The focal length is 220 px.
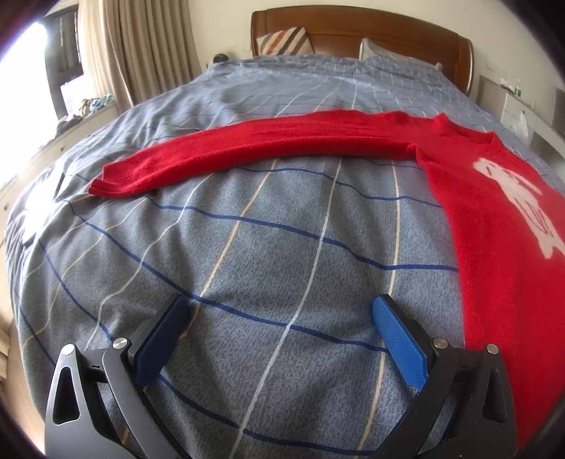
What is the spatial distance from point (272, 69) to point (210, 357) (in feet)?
3.369

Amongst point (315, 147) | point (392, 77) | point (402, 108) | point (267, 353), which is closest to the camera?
point (267, 353)

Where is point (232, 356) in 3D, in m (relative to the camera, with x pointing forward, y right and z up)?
(0.076, -0.019, -0.049)

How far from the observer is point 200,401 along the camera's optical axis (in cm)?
6.2

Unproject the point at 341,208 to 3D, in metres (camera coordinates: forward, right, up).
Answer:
(0.126, 0.037, 0.016)

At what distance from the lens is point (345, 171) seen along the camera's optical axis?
6.12 inches

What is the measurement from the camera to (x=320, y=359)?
0.073 metres

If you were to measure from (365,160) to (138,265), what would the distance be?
0.187 m

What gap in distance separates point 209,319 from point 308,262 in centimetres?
5.3

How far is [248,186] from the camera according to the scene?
0.149m

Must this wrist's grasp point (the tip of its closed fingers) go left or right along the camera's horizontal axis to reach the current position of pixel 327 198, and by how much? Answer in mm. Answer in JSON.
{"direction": "right", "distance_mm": 30}

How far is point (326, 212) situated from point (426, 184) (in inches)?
3.88

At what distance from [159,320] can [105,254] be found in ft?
0.257

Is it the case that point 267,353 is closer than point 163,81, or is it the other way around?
point 267,353

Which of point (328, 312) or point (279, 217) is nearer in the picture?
point (328, 312)

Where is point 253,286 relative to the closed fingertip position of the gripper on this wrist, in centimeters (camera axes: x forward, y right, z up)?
(-3.3, -1.2, 1.1)

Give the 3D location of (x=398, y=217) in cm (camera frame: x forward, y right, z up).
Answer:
(12.0, 7.3, 1.0)

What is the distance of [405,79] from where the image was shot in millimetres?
743

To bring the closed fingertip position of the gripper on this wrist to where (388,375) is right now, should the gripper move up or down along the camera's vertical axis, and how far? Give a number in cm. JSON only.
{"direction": "down", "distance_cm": 2.1}

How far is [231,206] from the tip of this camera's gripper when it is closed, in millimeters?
61

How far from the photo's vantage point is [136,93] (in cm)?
118.4

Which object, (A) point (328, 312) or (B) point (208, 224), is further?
(B) point (208, 224)

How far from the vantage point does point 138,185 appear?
166 mm

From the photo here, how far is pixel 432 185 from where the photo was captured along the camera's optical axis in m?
0.138

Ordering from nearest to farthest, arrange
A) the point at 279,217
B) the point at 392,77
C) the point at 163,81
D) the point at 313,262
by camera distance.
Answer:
the point at 313,262
the point at 279,217
the point at 392,77
the point at 163,81

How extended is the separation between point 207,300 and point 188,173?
0.117m

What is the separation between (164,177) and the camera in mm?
166
